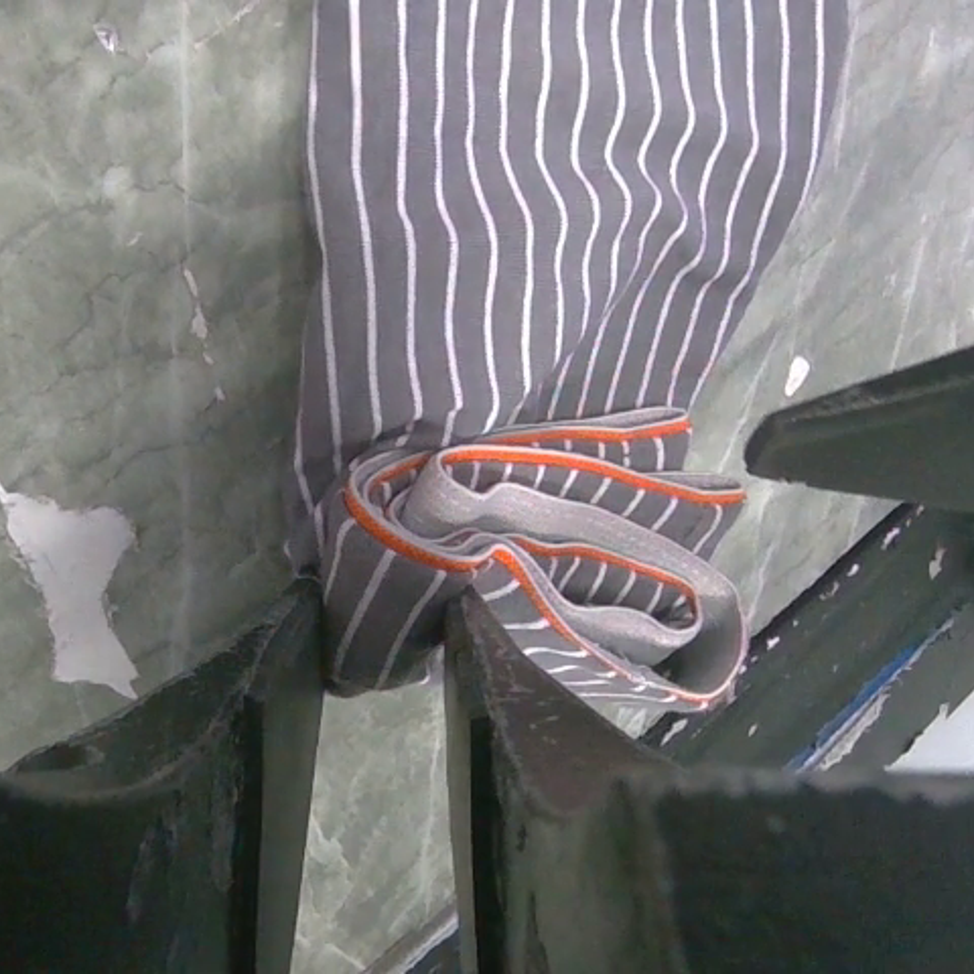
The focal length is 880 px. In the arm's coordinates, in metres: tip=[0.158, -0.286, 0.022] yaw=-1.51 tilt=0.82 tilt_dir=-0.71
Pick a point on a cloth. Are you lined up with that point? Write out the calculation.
Cloth: at (569, 143)
Where the gripper would land if it went straight down: (383, 595)
Gap right in the image ≈ 0.035 m
Gap up in the image ≈ 0.073 m
Image right, in the arm's axes = (cos(yaw), sin(yaw)) = (cos(-1.51), sin(-1.51)) = (0.061, -0.998)
Image up, in the arm's axes = (-sin(yaw), cos(yaw)) = (0.998, 0.061)
Move = gap right × image right + gap up × image up = 0.035 × (0.061, -0.998) + 0.073 × (0.998, 0.061) = (0.075, -0.030) m
Target = tip + move = (0.158, -0.286) + (0.075, -0.030) = (0.233, -0.316) m
Length of the move = √(0.075² + (-0.030)²) = 0.081 m
Lined up (within 0.02 m)? 0.081 ≥ 0.02, so no
